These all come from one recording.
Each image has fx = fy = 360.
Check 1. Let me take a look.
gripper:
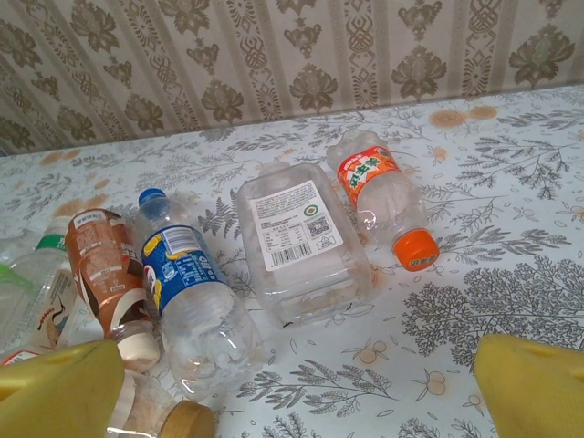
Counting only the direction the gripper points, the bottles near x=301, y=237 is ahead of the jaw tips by 174 millimeters.
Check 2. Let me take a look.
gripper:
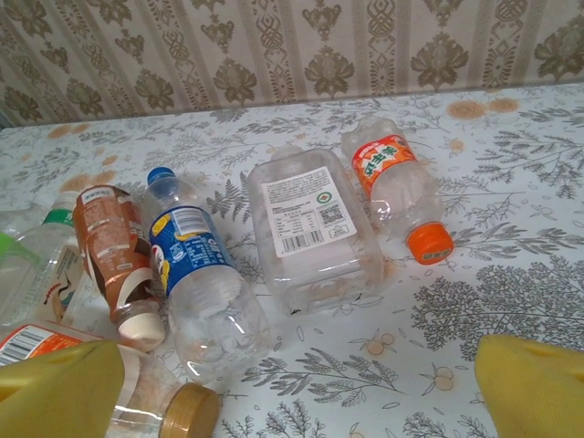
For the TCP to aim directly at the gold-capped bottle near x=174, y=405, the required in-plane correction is 71 millimeters to the left and 115 millimeters down.
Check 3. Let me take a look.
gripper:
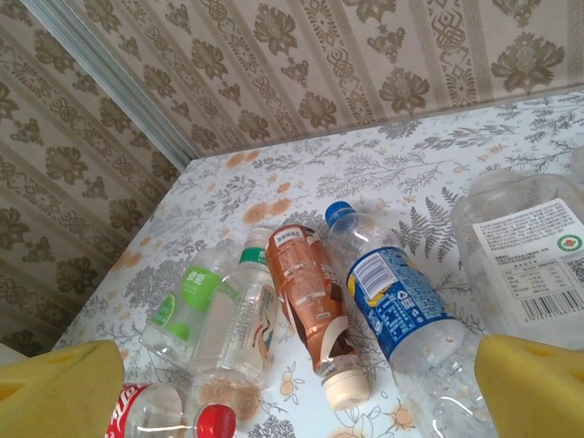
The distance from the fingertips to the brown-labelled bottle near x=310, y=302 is 203 millimeters.
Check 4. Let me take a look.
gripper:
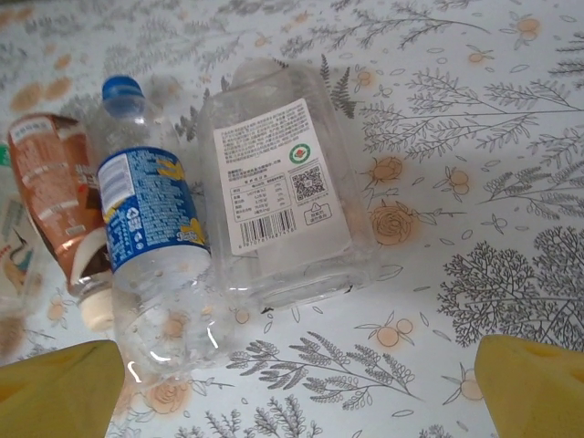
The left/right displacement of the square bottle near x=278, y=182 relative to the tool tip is 9 millimeters to the left.
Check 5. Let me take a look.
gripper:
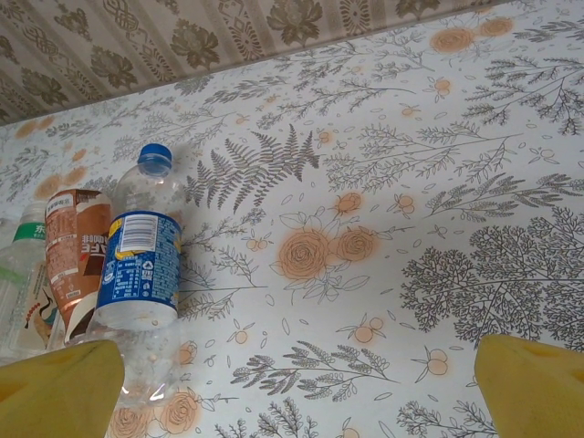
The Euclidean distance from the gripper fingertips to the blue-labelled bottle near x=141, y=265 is 198 millimeters.
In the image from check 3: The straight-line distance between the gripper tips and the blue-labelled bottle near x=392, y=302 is 168 millimeters.
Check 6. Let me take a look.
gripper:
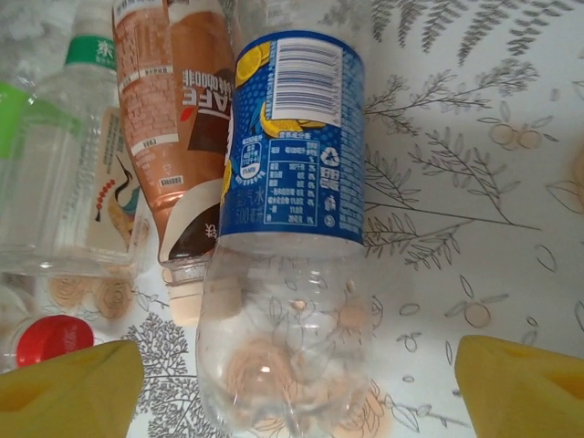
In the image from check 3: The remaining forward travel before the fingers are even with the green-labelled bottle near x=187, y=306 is 221 millimeters.
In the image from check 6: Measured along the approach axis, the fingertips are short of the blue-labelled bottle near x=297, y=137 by 52 millimeters.
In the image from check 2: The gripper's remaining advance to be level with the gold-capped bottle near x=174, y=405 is 72 millimeters.
